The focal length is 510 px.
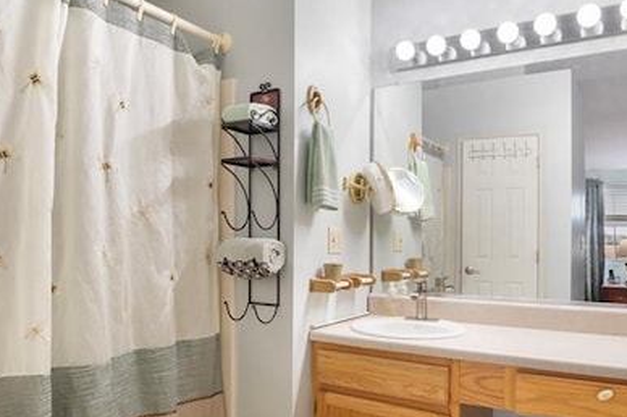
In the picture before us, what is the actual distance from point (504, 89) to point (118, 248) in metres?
1.68

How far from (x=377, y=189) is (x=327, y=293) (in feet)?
1.76

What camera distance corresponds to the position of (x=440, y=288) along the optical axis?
2285 mm

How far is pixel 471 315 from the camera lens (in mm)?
2155

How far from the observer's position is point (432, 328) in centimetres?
206

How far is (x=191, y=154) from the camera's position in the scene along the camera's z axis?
193cm

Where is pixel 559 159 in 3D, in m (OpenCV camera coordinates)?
(1.02, -0.20, 2.09)

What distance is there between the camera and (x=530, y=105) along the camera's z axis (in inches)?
84.8

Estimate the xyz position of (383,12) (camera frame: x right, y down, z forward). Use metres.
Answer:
(0.35, -0.96, 2.58)

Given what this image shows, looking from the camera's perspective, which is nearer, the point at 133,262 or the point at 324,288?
the point at 133,262

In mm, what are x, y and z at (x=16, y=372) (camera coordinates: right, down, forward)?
(-785, 437, 1329)

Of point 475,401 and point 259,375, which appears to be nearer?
point 475,401

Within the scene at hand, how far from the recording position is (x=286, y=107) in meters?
2.00

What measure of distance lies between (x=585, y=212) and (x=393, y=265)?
86 cm

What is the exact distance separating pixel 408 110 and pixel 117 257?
1486 millimetres

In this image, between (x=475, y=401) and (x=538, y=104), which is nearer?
(x=475, y=401)

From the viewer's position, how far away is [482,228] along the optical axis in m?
2.23

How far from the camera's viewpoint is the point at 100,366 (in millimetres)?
1505

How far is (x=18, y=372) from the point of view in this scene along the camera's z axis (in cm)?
133

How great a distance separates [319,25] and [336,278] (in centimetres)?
105

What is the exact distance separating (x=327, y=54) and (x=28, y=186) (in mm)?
1306
